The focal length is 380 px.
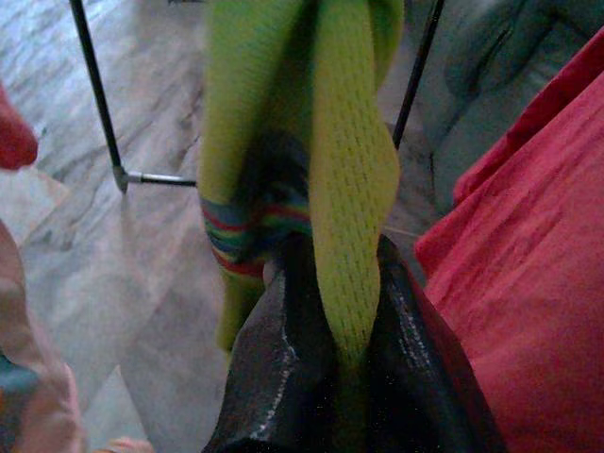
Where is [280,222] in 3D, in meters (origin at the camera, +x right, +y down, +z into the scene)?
(-0.006, 0.000, 0.100)

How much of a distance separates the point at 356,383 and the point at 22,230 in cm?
95.5

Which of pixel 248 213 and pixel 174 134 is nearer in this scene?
pixel 248 213

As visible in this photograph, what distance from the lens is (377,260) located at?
61mm

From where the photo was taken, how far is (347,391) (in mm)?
62

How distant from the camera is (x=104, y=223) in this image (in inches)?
32.58

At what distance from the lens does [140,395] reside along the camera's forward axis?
0.676 metres

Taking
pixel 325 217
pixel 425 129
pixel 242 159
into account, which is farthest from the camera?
pixel 425 129

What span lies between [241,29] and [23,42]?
129.2 centimetres

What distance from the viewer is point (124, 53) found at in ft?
3.425

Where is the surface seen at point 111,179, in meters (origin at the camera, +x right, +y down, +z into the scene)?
(-0.436, -0.093, 0.873)

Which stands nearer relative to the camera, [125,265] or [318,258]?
[318,258]

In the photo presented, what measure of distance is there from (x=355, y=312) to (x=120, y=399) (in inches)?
29.68

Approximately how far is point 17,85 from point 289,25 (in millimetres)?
1196

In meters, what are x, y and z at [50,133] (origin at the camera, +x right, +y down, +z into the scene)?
(-0.603, -0.208, 0.914)

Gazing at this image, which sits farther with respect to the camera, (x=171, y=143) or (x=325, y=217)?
(x=171, y=143)

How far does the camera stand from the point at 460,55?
2.171 ft

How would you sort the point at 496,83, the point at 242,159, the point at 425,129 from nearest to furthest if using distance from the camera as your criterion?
1. the point at 242,159
2. the point at 496,83
3. the point at 425,129

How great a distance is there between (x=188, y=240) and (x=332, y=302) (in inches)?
31.92

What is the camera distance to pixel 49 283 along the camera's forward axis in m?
0.761

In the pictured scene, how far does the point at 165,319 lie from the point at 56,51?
2.634ft

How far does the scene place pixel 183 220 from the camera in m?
0.847

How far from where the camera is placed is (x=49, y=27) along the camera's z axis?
106.2 centimetres
